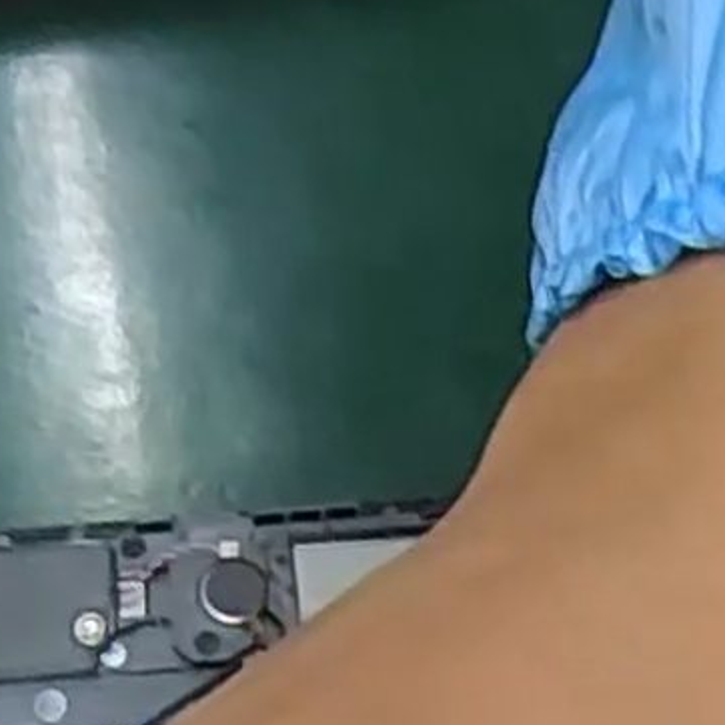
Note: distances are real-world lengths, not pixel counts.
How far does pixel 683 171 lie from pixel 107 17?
6.54 inches

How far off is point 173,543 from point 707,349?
0.088 m

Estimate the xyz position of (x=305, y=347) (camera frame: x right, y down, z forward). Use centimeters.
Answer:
(-1.1, -0.3, 28.7)

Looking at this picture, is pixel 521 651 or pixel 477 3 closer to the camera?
pixel 521 651

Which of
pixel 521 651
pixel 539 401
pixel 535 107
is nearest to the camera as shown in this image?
pixel 521 651

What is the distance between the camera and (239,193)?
302mm

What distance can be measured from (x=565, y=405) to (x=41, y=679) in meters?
0.088

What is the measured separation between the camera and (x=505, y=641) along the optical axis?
16.0cm

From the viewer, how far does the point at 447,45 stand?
1.084 feet

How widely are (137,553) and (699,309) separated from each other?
3.62 inches

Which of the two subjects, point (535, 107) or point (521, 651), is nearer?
point (521, 651)

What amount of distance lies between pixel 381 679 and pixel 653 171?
9.1 cm

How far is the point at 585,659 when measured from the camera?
0.157m

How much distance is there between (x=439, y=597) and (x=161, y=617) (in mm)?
69

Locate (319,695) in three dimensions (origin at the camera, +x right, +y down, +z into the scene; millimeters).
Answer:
(-5, 35, 159)

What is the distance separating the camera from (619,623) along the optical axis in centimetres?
16.0

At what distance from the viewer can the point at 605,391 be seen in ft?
0.620

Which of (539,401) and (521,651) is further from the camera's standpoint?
(539,401)

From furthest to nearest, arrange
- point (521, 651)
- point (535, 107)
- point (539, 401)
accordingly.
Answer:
point (535, 107), point (539, 401), point (521, 651)

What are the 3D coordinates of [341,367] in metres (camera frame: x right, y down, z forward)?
(-0.004, 0.001, 0.285)

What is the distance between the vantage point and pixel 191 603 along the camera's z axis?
0.739ft

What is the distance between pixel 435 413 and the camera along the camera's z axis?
27.9 centimetres

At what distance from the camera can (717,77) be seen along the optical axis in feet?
0.700
